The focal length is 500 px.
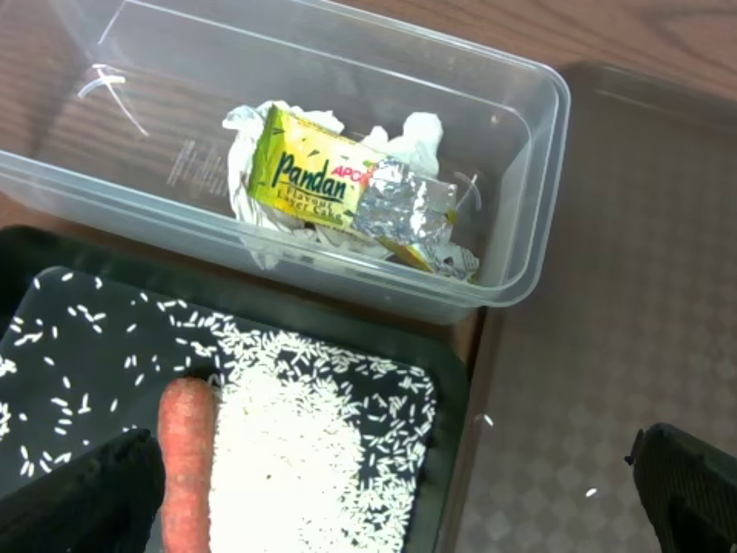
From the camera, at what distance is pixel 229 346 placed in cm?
29.4

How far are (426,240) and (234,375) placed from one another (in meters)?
0.133

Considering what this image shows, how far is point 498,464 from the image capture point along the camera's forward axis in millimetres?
279

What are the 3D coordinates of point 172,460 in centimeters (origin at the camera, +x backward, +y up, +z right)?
(-25.3, -9.2, -9.7)

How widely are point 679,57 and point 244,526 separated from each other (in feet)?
1.472

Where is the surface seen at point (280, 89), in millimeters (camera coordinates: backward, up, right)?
(-325, 120, -57)

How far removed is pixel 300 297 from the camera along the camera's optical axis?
0.299 metres

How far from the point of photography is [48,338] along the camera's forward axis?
0.292 metres

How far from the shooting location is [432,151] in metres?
0.309

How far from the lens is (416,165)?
307 millimetres

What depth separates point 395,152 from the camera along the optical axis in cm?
30.6

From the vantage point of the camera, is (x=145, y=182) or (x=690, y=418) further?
(x=145, y=182)

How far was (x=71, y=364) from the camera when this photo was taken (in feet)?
0.944

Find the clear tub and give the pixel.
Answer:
[39,92]

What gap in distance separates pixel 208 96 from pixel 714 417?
0.387 m

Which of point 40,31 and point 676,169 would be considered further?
point 676,169

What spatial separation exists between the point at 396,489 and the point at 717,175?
311 mm
